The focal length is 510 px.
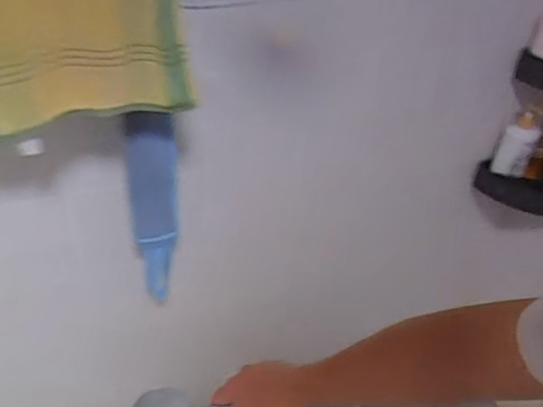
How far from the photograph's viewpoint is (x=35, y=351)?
1079 mm

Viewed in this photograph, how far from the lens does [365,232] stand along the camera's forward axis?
141.1 cm

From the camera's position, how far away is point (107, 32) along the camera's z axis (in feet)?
2.020

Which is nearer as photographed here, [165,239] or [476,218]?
[165,239]

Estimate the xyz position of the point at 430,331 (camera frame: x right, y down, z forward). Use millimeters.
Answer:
(156, 125, 502)

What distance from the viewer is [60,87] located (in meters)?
0.670

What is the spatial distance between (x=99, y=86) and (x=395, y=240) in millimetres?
1006

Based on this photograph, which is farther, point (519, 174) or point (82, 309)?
point (519, 174)

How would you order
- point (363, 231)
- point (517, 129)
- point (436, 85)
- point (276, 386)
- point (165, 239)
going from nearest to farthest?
1. point (276, 386)
2. point (165, 239)
3. point (436, 85)
4. point (517, 129)
5. point (363, 231)

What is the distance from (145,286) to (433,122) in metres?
0.758

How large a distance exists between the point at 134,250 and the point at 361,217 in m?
0.635

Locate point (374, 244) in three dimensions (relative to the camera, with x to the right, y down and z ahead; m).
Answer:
(0.288, 0.114, 1.429)

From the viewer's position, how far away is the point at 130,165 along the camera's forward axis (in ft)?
2.898

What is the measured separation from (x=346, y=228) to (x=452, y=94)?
0.442 m

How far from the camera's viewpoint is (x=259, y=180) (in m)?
1.113

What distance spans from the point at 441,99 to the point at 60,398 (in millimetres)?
1118

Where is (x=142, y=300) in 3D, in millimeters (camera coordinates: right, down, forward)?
(-275, 206, 1098)

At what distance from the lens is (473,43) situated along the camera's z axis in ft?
3.545

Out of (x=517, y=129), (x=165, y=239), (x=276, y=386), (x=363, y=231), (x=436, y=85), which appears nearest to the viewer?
(x=276, y=386)

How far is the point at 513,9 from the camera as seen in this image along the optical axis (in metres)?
1.079

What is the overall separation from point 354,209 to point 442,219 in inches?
10.88

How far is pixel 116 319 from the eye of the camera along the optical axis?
3.597 ft

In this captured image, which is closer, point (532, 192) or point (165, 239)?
point (165, 239)
